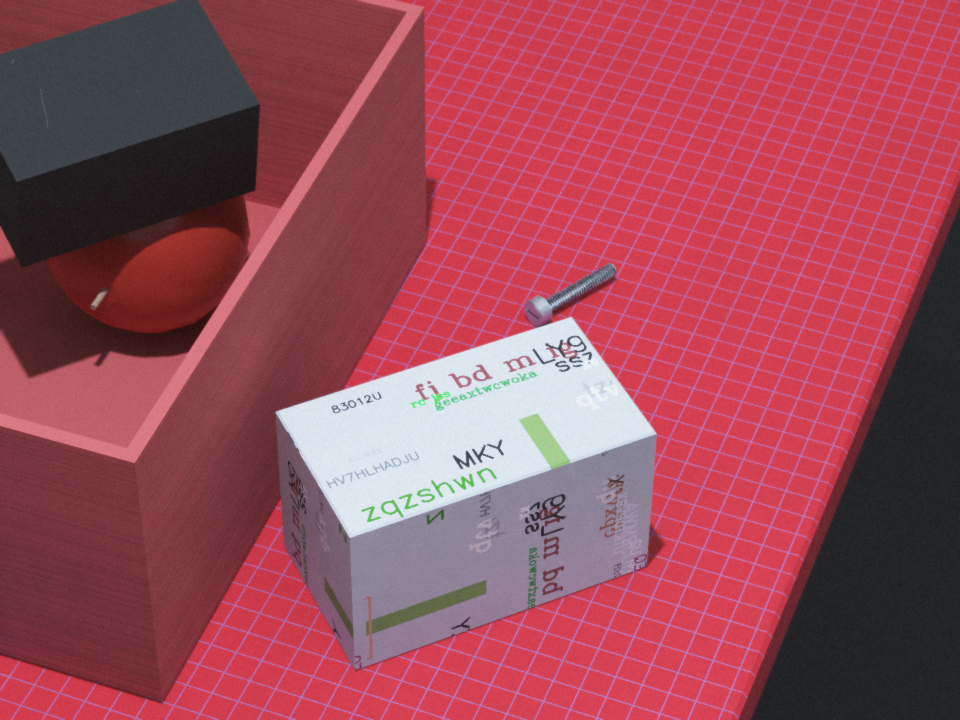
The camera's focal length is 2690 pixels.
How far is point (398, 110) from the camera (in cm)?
103.6
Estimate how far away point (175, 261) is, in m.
1.022
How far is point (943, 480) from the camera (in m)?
2.226
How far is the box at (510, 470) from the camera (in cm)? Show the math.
Real size ≈ 14.3 cm
Opposite edges: (288, 550), (647, 422)
Apparent size = √((647 − 288)² + (550 − 422)²) = 381 px
Depth = focal length × real size / apparent size = 2690 × 14.3 / 381 = 101.0 cm
